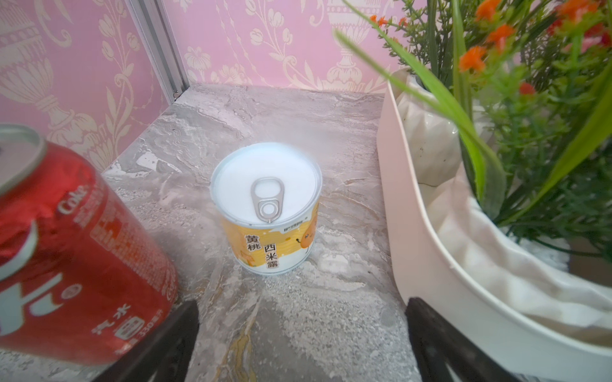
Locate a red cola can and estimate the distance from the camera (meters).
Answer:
(66, 247), 0.076 meters

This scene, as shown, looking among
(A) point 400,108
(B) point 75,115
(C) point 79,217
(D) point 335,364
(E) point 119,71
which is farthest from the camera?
(E) point 119,71

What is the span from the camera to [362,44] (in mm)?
362

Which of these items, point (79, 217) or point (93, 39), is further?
point (93, 39)

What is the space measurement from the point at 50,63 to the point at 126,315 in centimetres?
29.2

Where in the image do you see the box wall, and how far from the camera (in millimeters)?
(430, 264), 104 millimeters

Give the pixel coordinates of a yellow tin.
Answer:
(268,204)

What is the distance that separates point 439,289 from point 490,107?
0.256 feet

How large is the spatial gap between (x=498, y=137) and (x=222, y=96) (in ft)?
1.179

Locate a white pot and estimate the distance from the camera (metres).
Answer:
(427, 131), 0.192 metres

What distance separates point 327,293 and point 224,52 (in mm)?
412

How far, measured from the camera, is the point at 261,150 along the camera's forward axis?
0.165 meters

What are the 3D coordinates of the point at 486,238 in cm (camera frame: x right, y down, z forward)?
(8.3, 2.2, 9.7)

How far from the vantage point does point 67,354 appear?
98 millimetres

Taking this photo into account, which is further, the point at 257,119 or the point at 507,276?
the point at 257,119

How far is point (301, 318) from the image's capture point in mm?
145

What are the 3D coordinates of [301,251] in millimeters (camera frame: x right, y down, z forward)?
(-1, 44, 158)

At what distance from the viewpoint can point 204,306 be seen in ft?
0.488

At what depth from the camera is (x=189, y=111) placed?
12.63 inches

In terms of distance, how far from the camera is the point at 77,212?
3.10 inches

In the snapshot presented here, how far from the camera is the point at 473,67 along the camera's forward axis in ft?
0.251
